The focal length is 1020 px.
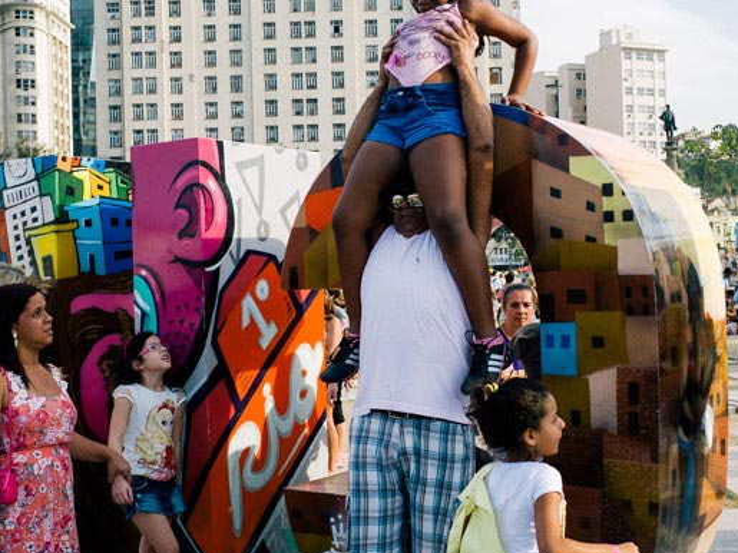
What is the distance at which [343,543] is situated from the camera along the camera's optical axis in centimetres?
468

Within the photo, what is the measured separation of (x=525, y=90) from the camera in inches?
180

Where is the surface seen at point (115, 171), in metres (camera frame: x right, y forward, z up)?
(-1.69, 6.75, 0.70)

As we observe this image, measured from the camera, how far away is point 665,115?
25.3 meters

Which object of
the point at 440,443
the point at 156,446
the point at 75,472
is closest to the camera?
the point at 440,443

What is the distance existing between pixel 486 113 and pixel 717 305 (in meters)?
1.40

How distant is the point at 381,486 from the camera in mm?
3956

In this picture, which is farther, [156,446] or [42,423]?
[156,446]

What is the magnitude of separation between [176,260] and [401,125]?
5.80 feet

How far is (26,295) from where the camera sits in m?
4.09

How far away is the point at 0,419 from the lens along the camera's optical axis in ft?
13.0

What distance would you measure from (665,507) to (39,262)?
4.18m

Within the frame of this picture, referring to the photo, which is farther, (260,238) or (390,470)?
(260,238)

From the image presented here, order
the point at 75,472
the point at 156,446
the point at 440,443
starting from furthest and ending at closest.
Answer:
the point at 75,472
the point at 156,446
the point at 440,443

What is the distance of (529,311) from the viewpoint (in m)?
6.86

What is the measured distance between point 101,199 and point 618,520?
3922 millimetres

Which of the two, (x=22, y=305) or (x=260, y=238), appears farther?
(x=260, y=238)

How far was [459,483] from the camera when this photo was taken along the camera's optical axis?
3.93 meters

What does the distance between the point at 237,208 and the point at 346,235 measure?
59.1 inches

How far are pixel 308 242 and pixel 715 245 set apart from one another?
6.44ft

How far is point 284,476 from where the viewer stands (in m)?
5.71

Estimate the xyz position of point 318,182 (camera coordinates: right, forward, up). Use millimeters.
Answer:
(-246, 4986, 460)

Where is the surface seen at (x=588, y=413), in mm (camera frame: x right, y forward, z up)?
(877, 4066, -548)
